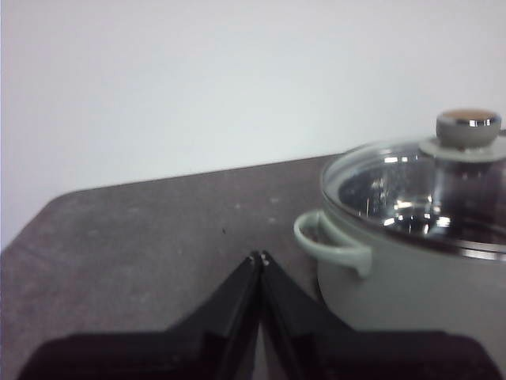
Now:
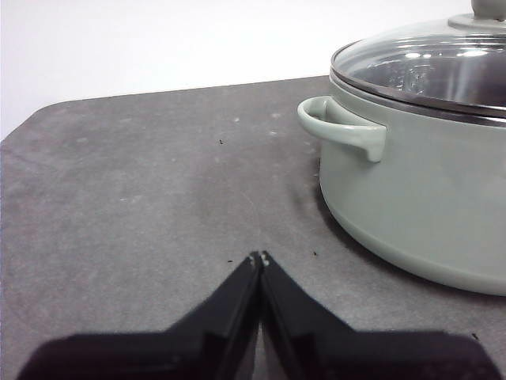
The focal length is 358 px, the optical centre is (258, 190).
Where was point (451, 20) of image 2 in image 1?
[420, 147]
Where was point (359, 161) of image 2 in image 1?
[351, 274]
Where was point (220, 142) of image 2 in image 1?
[223, 231]
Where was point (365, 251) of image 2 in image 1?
hidden
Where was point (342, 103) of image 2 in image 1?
[332, 220]
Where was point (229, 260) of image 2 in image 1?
hidden
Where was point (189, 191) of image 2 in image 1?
[195, 288]
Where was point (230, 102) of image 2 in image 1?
[231, 187]
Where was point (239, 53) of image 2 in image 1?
[238, 140]
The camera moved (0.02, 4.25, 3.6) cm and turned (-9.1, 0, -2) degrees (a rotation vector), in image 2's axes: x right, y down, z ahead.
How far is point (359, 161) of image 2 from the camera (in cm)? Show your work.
Same point in image 1: (351, 274)
Lens distortion: small
With the camera's turn undone = (351, 274) rotated by (9.1, 0, 2) degrees = (347, 219)
Shift in y = 219 - 161 = 58 px
Pixels from centre = 219 - 190 = 29 px
Depth = (focal length * move down - pixels from centre * move ahead) / shift = (358 * 4.25 - 29 * 3.6) / 58 = (1521.5 - 104.4) / 58 = 1417.1 / 58 = 24.4 cm
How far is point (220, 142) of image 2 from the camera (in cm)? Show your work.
Same point in image 1: (223, 231)
Lens distortion: small
With the camera's turn undone = (223, 231) rotated by (9.1, 0, 2) degrees = (223, 173)
Shift in y = 173 - 142 = 31 px
Pixels from centre = 173 - 190 = -17 px
Depth = (focal length * move down - pixels from centre * move ahead) / shift = (358 * 4.25 - (-17) * 3.6) / 31 = (1521.5 - (-61.2)) / 31 = 1582.7 / 31 = 51.1 cm
